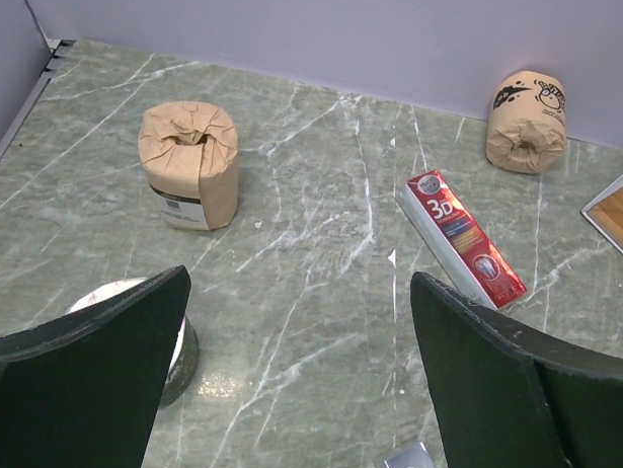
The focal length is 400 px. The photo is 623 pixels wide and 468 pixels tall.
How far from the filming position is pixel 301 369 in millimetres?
427

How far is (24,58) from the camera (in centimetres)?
55.5

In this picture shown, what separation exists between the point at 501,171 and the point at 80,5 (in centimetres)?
67.1

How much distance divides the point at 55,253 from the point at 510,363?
490 millimetres

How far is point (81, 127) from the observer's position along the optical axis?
0.526m

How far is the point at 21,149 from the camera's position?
1.626ft

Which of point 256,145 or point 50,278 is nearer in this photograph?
point 50,278

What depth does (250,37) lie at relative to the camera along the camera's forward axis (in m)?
0.584

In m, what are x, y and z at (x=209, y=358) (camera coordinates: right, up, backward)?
(-0.108, -0.131, -0.417)

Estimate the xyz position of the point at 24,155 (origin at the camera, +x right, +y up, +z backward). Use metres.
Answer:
(-0.359, 0.098, -0.493)

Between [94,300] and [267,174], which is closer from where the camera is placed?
[94,300]

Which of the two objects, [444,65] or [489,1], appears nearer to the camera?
[489,1]

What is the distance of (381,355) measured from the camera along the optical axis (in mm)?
449

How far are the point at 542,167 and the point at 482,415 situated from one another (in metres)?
0.601

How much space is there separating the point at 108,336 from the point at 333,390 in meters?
0.366

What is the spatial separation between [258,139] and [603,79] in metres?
0.527

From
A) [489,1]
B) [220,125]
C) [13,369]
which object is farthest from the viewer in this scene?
[489,1]

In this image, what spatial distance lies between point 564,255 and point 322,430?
1.371ft

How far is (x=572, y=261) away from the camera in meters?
0.555

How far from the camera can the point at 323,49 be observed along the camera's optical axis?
23.22 inches

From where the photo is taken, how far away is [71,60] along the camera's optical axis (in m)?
0.579

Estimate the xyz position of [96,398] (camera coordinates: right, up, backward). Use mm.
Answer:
(-48, -37, -89)

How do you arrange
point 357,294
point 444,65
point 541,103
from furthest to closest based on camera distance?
1. point 444,65
2. point 541,103
3. point 357,294
